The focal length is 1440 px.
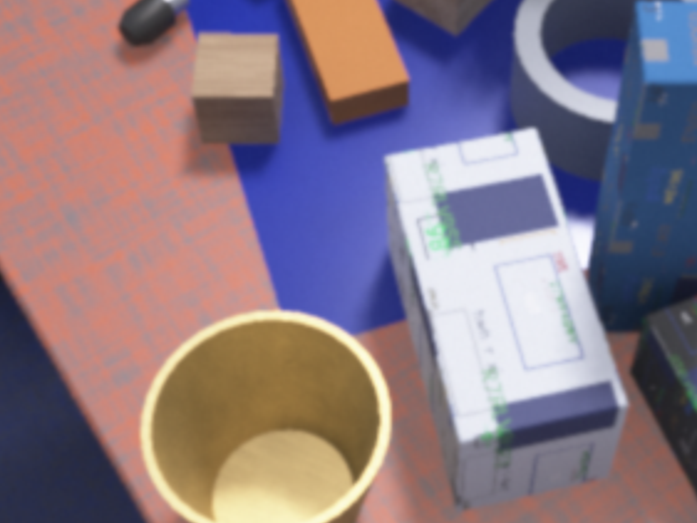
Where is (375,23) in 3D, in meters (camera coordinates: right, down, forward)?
(0.013, -0.116, 0.696)

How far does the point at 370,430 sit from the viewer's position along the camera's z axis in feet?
1.806

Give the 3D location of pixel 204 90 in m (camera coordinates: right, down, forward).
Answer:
(-0.065, -0.078, 0.658)

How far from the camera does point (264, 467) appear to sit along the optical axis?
1.966 feet

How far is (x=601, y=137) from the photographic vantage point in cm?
63.8

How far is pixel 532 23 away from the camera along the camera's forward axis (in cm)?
65.6

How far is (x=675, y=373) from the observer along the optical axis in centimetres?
55.9

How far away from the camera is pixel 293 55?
71.3 cm

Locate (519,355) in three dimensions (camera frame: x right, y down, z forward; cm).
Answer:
(6.5, 3.6, 54.3)

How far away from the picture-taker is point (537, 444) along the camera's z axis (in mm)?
544

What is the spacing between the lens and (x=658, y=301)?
599mm

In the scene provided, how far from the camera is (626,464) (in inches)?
23.45
